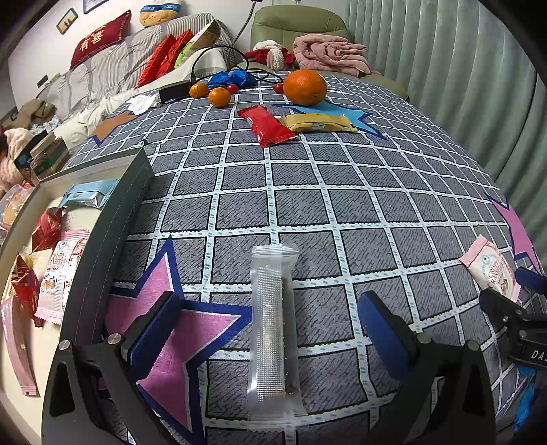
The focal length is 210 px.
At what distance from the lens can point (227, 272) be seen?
120mm

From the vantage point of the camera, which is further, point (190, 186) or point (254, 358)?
point (190, 186)

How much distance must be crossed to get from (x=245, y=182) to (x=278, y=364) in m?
0.135

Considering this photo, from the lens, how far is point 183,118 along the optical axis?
0.264 m

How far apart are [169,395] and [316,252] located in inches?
4.76

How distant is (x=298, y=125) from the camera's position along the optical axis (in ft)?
0.707

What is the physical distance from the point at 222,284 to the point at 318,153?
0.510 ft

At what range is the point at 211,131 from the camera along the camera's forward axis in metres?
0.229

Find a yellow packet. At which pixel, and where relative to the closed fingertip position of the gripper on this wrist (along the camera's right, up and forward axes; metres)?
[320,122], offset (0.061, 0.165, 0.088)

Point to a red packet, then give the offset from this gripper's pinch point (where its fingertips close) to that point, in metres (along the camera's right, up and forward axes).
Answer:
(267,127), offset (-0.001, 0.146, 0.071)

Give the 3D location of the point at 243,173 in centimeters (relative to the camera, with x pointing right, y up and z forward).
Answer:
(-2.1, 5.2, 17.6)

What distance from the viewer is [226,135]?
0.219m

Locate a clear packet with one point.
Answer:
(272, 329)

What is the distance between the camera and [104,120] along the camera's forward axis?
0.321m

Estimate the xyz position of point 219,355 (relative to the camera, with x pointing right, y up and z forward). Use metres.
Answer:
(-0.024, -0.061, 0.091)

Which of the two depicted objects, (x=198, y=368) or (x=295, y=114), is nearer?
(x=198, y=368)

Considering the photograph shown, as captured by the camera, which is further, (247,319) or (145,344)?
(247,319)

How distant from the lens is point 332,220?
0.144 metres

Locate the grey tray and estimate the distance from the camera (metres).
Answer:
(113,219), 0.116 metres

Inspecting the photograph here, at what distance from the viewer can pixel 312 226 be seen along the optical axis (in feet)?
0.463

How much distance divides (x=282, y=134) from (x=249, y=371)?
0.207 m
